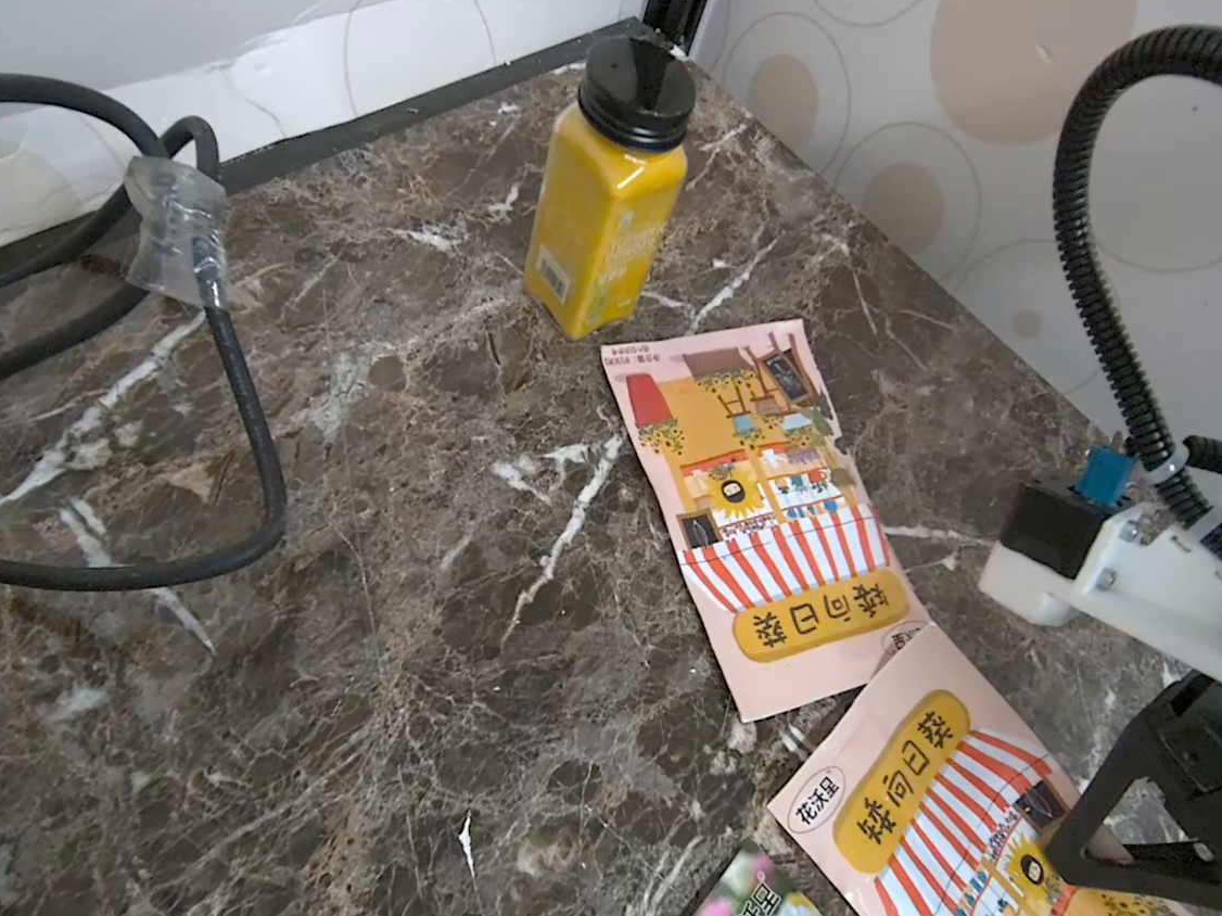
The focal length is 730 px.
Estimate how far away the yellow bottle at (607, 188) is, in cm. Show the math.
Actual size ≈ 5.3 cm
Edge pixels: (544, 176), (674, 201)
Size in the image = √((674 - 544)² + (201 - 176)²) = 132 px
Distance from the camera = focal length × actual size / size in the image = 730 × 5.3 / 132 = 29.3 cm
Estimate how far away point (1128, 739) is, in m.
0.248
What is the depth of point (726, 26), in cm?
52.1
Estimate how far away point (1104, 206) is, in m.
0.431
